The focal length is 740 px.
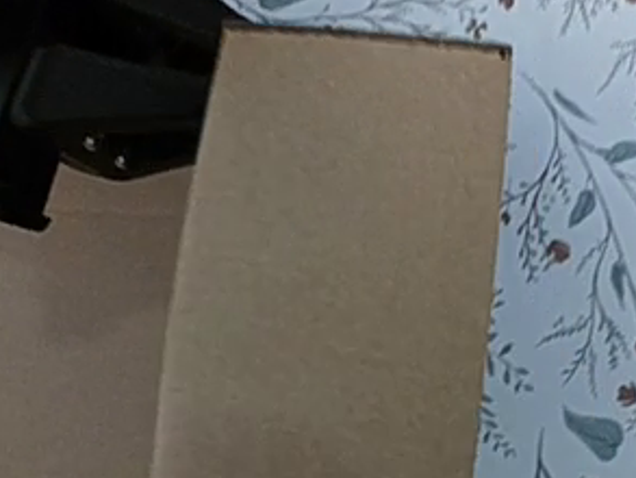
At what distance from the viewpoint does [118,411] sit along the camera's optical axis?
32.9cm

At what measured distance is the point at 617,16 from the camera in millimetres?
381

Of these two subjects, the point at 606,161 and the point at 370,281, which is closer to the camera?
the point at 370,281

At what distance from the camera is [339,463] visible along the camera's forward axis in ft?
0.453

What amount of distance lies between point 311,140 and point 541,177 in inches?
9.25

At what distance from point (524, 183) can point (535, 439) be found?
0.126 meters

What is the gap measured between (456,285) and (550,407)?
214mm

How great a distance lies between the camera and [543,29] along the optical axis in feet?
1.247

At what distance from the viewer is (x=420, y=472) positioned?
13.6 cm

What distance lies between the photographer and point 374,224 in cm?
14.6

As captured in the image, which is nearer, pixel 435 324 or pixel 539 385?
pixel 435 324

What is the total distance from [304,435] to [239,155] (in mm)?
58

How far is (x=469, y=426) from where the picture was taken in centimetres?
13.6

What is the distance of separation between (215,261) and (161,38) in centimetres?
7.4

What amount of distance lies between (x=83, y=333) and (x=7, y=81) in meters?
0.193

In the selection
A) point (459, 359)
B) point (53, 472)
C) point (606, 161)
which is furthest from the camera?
point (606, 161)

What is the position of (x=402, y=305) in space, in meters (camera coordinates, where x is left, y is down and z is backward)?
(-0.016, 0.013, -0.143)

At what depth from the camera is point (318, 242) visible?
14.7cm

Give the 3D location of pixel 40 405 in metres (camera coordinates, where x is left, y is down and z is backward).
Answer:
(0.135, 0.075, -0.334)

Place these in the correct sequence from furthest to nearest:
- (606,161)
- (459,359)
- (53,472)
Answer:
(606,161) → (53,472) → (459,359)

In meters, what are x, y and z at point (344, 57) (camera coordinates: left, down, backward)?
(-0.005, -0.038, -0.153)

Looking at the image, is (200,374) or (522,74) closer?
(200,374)

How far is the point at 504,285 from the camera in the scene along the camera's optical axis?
0.344 metres
